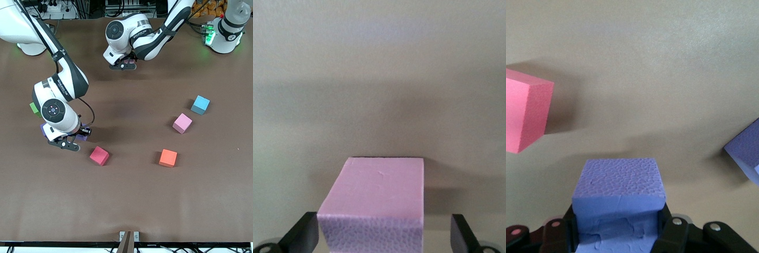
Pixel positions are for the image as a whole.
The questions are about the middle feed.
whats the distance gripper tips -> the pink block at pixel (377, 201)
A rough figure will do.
4 centimetres.

